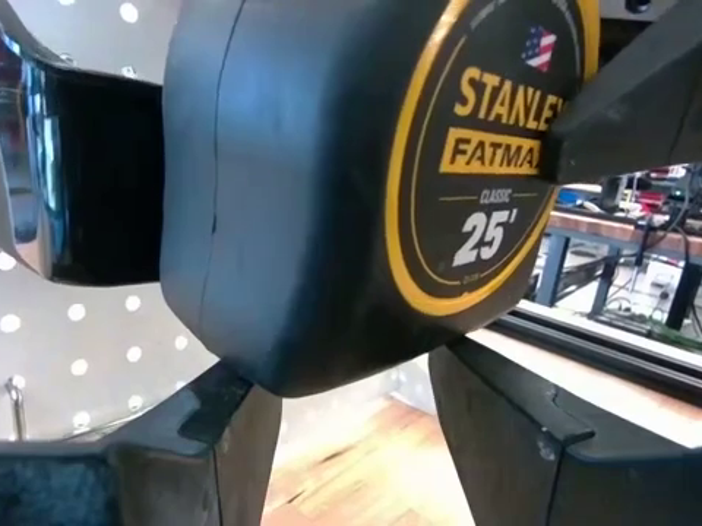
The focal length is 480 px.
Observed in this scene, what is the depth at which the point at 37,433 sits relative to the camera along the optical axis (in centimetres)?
19.1

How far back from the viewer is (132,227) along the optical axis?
9.0cm

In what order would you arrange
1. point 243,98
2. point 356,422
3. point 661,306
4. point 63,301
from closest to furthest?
1. point 243,98
2. point 63,301
3. point 356,422
4. point 661,306

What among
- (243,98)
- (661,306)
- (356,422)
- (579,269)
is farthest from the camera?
(661,306)

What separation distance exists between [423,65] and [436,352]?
6.2 centimetres

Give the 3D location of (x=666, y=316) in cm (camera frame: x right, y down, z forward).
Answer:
(164.9, 28.1, 257.2)

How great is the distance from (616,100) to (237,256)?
7.3 centimetres

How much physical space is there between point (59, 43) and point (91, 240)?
130 millimetres

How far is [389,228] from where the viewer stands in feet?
0.216

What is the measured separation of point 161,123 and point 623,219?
73.10 inches

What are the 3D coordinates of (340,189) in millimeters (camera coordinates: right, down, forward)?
(-2, -9, 60)

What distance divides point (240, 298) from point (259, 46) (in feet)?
0.119

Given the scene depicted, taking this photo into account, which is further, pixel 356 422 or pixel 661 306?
pixel 661 306

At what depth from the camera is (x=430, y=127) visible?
0.063 m

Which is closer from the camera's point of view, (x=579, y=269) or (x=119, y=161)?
(x=119, y=161)

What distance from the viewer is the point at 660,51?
0.301ft

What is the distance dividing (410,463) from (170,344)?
19.1 cm

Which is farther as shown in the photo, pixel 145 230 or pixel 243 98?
pixel 145 230

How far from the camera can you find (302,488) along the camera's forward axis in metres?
0.290

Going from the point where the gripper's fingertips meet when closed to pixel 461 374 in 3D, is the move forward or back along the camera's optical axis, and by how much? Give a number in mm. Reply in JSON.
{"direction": "back", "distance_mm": 21}

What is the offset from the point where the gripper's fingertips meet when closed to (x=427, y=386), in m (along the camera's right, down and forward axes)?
(0.060, 0.082, 0.285)

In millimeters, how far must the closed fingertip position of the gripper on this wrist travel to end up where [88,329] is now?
148

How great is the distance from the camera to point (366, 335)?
0.073 m

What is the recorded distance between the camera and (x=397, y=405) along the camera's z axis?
1.325 feet

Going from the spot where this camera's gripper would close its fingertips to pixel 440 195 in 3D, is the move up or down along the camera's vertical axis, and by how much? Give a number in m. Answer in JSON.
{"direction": "up", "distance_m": 0.030}

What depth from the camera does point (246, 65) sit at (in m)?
0.064

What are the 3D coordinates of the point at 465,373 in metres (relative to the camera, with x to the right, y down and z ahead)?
(0.021, 0.020, 0.087)
